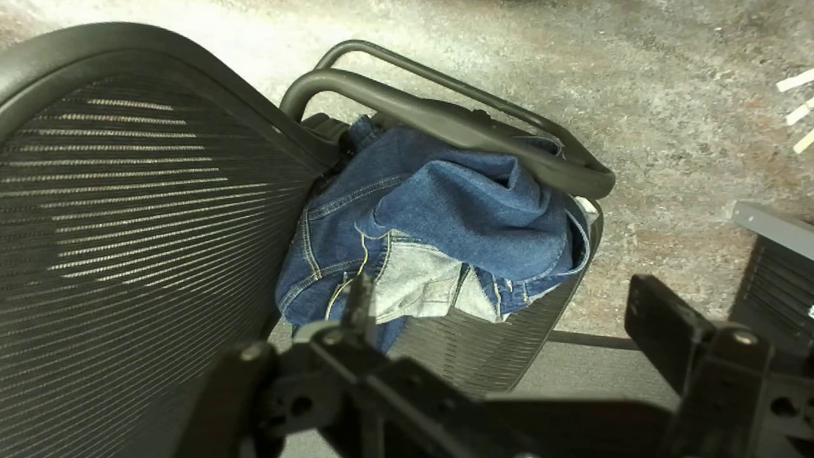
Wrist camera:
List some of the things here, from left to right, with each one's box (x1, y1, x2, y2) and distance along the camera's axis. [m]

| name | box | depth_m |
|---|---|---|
| black mesh office chair | [0, 24, 614, 458] | 0.353 |
| blue denim jacket | [275, 117, 589, 350] | 0.452 |

